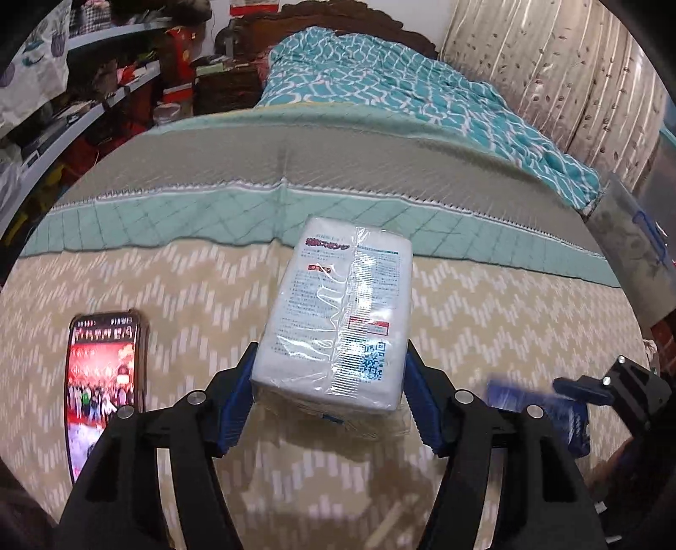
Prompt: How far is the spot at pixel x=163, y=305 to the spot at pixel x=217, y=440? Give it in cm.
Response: Roughly 13.4 cm in a straight line.

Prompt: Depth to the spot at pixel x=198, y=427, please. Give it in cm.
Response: Maybe 6.2 cm.

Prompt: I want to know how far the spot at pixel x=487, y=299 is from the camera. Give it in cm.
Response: 20.9 cm or so.

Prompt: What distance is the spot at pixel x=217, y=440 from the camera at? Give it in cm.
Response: About 6.2 cm from the camera.

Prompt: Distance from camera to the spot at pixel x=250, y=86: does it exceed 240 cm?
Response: no

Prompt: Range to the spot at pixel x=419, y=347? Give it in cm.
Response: About 17.3 cm from the camera.

